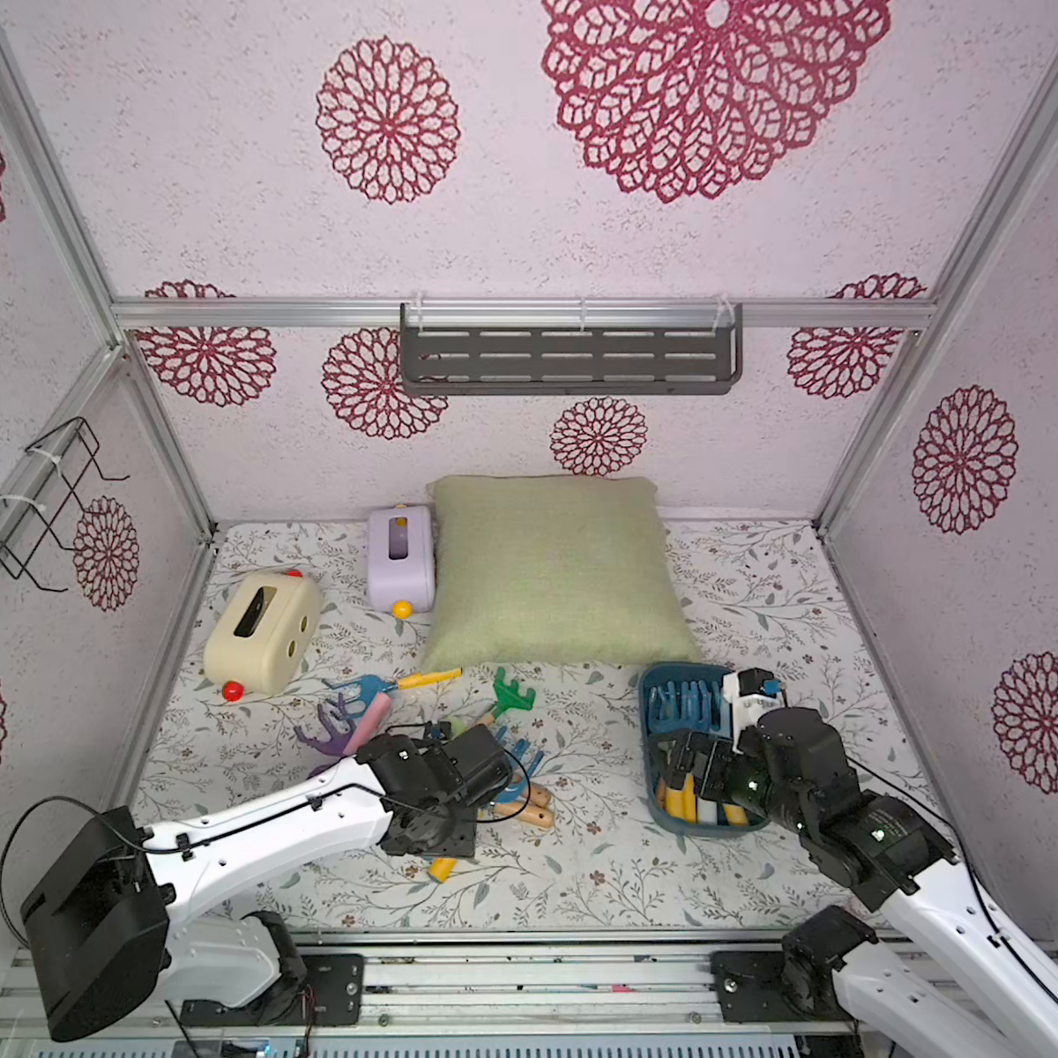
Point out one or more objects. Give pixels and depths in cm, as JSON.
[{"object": "lilac tissue box", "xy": [401, 535], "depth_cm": 108.5}, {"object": "metal base rail", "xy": [615, 994], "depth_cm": 76.7}, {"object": "cream tissue box", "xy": [264, 636], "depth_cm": 95.9}, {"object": "green pillow", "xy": [538, 569], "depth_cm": 99.2}]
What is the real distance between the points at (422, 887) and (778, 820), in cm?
44.3
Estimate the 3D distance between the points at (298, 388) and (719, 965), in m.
1.006
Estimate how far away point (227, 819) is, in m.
0.475
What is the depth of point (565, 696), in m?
1.005
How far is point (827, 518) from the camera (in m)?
1.254
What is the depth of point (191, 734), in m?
0.970
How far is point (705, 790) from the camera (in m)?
0.682
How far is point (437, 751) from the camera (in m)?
0.637
